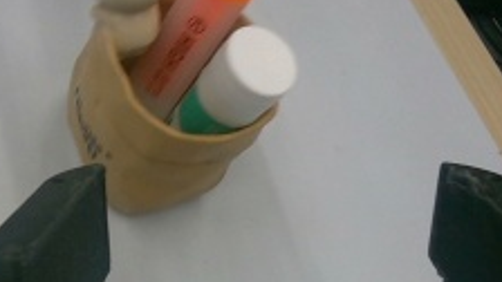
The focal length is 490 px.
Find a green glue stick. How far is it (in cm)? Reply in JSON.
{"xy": [247, 77], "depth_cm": 15.1}
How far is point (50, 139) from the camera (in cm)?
22.9
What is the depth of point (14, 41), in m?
0.246
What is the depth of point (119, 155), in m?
0.185
